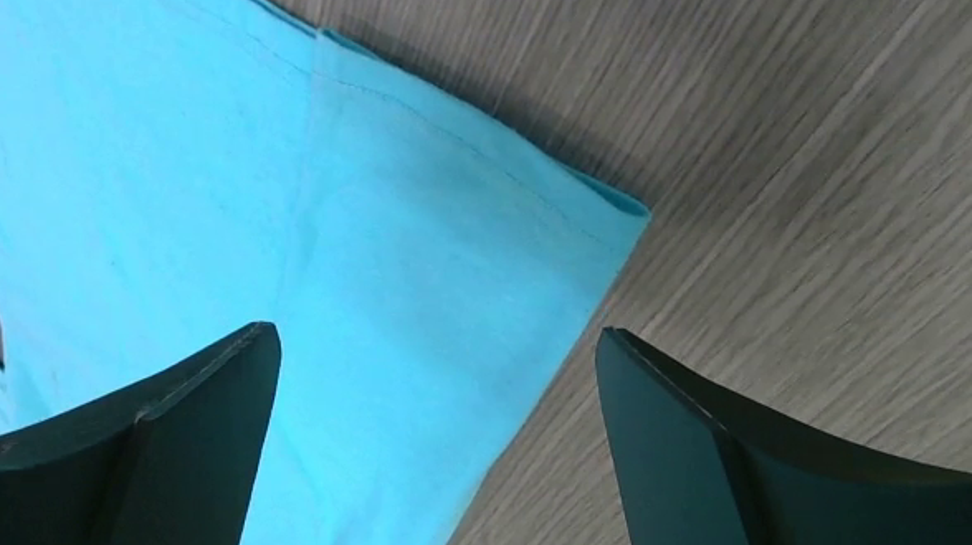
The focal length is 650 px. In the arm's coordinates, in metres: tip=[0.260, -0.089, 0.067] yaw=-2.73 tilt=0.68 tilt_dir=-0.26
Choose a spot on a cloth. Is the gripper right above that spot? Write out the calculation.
Cloth: at (199, 164)
Spot straight below the gripper: (535, 250)
Gap right in the picture ~ -0.142 m
Gap up in the picture ~ 0.001 m
Picture right, in the arm's axes = (cos(yaw), sin(yaw)) = (cos(-2.73), sin(-2.73)) = (-0.916, -0.400)
Picture up, in the arm's axes = (-sin(yaw), cos(yaw)) = (0.400, -0.916)
Move = gap right * picture right + gap up * picture up = -0.142 * (-0.916, -0.400) + 0.001 * (0.400, -0.916) = (0.130, 0.056) m
Goal = tip + move = (0.260, -0.089) + (0.130, 0.056) = (0.390, -0.033) m
Length of the move = sqrt(0.130**2 + 0.056**2) = 0.142 m
Lined up (within 0.02 m)? 0.142 >= 0.02, so no
